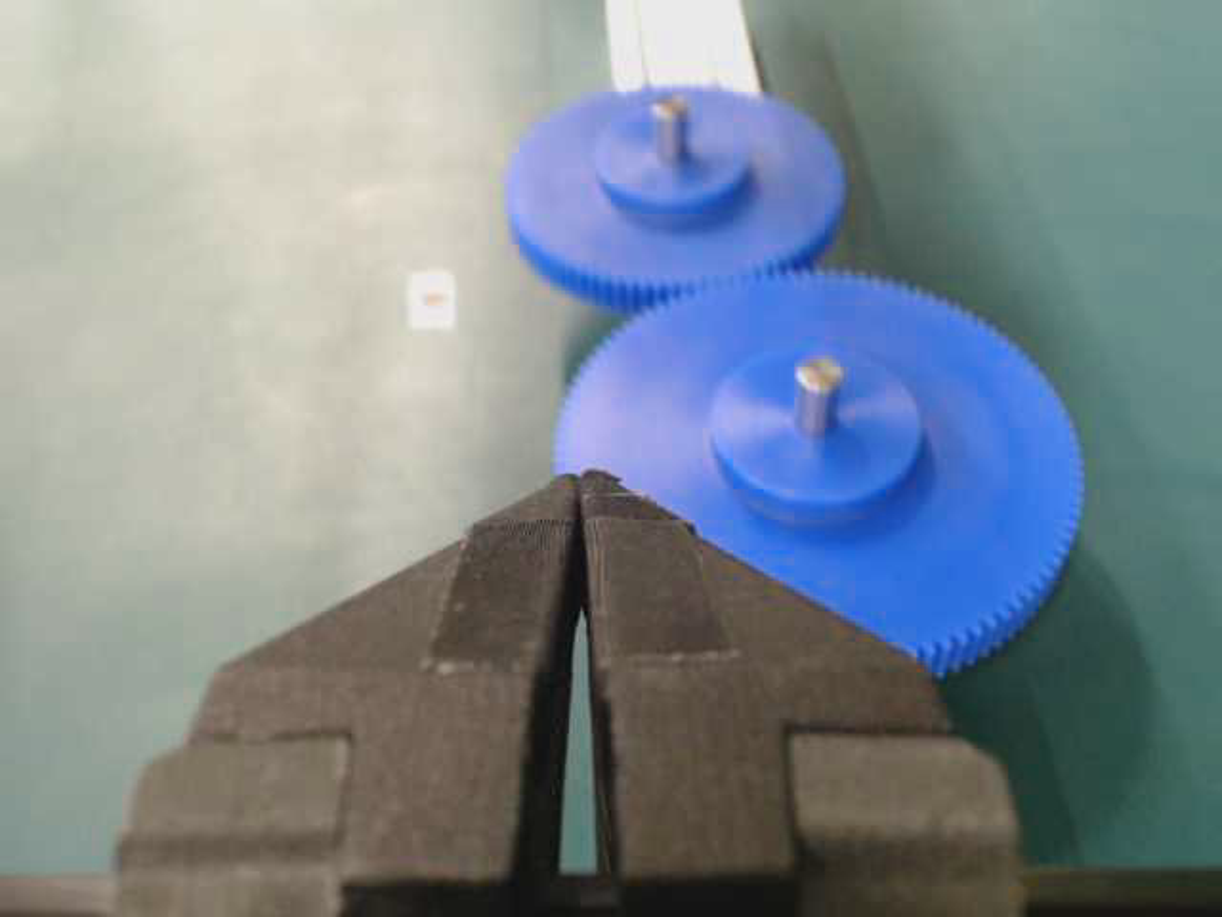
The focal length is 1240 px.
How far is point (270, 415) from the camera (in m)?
0.460
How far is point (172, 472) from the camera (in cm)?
44.5
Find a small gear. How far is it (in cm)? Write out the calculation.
Position in the image: (646, 195)
Edges: (513, 228), (831, 146)
Apparent span = sqrt((831 - 513)**2 + (228 - 146)**2) = 328 px
Physical span ~ 12.2 cm
Distance = focal length * physical span / apparent span = 1240 * 12.2 / 328 = 46.1 cm
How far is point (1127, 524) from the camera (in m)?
0.405
